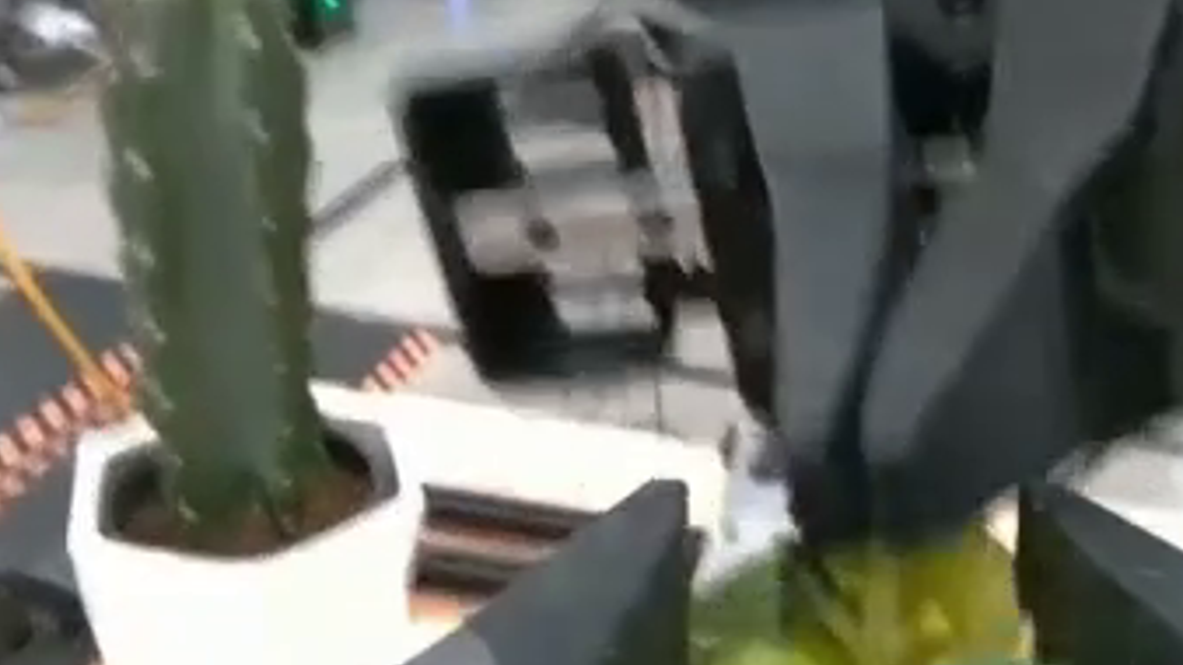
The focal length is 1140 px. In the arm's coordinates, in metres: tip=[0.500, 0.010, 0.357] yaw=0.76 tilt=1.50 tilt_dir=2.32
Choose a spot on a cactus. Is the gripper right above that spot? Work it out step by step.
Cactus: pixel (204, 131)
Spot straight below the gripper: (851, 550)
Error right in the image ≈ -0.183 m
Error up in the image ≈ 0.269 m
Image right, in the arm's axes = (cos(yaw), sin(yaw)) = (cos(0.76), sin(0.76)) = (0.725, 0.689)
Image up, in the arm's axes = (-sin(yaw), cos(yaw)) = (-0.689, 0.725)
Move = error right × image right + error up × image up = -0.183 × (0.725, 0.689) + 0.269 × (-0.689, 0.725) = (-0.318, 0.069) m
Target = tip + move = (0.500, 0.010) + (-0.318, 0.069) = (0.182, 0.079) m
Distance to move = √((-0.318)² + 0.069²) = 0.325 m
Lined up (within 0.02 m)? 0.325 ≥ 0.02, so no
